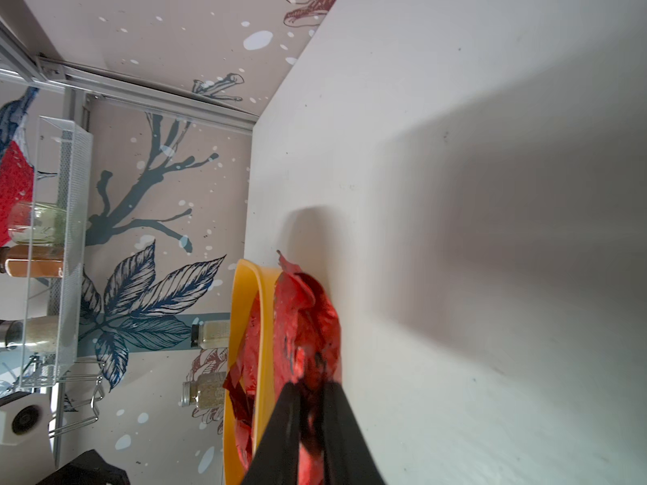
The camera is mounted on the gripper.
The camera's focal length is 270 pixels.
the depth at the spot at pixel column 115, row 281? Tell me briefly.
Its depth is about 59.4cm.
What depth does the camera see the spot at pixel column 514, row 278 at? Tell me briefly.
I'd estimate 11.4cm.
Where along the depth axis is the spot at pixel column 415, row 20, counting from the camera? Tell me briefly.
Its depth is about 17.5cm.
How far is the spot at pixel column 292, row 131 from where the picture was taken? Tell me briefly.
The spot at pixel column 292, row 131 sits about 37.9cm away.
